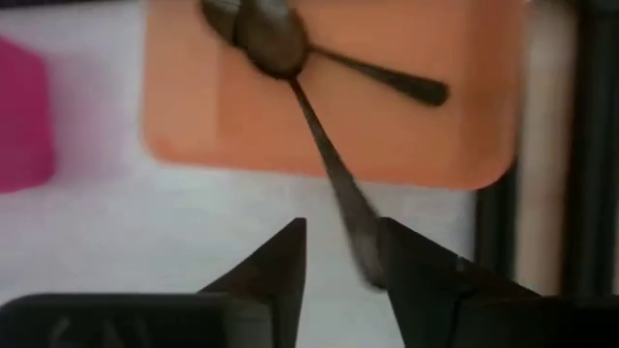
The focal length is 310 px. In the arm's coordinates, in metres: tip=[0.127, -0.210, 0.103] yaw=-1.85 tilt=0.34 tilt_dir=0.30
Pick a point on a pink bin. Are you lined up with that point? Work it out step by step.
Pink bin: pixel (26, 144)
Spot straight below the gripper: (356, 191)
Offset right in the picture ≈ -0.241 m
Offset up in the picture ≈ 0.033 m
Picture right, in the arm's axes = (cos(yaw), sin(yaw)) = (cos(-1.85), sin(-1.85)) = (-0.276, -0.961)
Picture up, in the arm's axes = (-sin(yaw), cos(yaw)) = (0.961, -0.276)
Move = offset right × picture right + offset up × picture up = -0.241 × (-0.276, -0.961) + 0.033 × (0.961, -0.276) = (0.098, 0.222) m
Goal = tip + move = (0.127, -0.210) + (0.098, 0.222) = (0.225, 0.012) m
Distance to move = √(0.098² + 0.222²) = 0.243 m
Lined up (within 0.02 m)? 0.243 ≥ 0.02, so no
